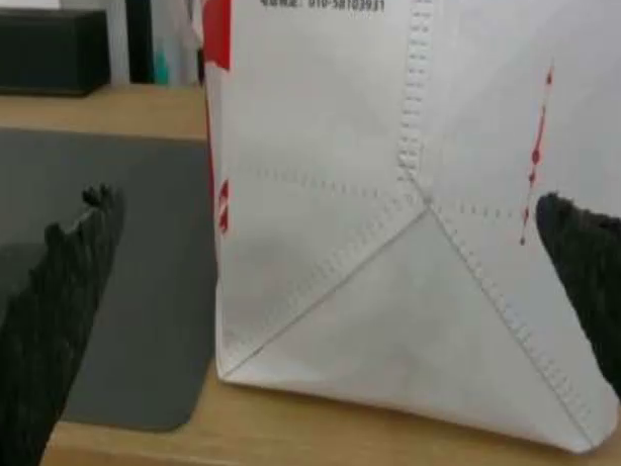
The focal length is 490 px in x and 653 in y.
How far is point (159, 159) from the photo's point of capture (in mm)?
561

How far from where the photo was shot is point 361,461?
0.800 ft

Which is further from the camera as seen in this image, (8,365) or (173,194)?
(173,194)

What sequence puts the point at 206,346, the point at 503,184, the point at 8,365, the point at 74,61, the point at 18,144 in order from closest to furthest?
1. the point at 8,365
2. the point at 503,184
3. the point at 206,346
4. the point at 18,144
5. the point at 74,61

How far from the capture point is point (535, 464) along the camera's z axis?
9.73 inches

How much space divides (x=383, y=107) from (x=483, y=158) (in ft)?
0.146

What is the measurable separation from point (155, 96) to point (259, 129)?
616mm

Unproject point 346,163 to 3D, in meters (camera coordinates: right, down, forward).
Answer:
(0.015, -0.023, 0.221)

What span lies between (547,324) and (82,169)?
47.3 cm

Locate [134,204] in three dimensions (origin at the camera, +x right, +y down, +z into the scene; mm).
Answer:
(-168, -20, 462)

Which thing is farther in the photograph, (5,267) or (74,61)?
(74,61)

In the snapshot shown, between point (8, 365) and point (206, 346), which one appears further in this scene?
point (206, 346)

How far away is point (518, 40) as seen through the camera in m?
0.197

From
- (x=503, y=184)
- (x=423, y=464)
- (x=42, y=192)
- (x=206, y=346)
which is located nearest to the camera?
(x=503, y=184)

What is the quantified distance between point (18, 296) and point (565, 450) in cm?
25.9

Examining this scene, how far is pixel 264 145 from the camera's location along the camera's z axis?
22.9cm

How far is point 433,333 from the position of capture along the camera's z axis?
0.765 feet

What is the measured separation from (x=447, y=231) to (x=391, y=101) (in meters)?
0.049

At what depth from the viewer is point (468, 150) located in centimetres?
21.0

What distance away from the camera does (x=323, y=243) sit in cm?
23.3

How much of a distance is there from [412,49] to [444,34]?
13 millimetres

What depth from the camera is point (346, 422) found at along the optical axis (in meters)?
0.260

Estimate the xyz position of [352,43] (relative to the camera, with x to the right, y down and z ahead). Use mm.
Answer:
(17, -60, 209)
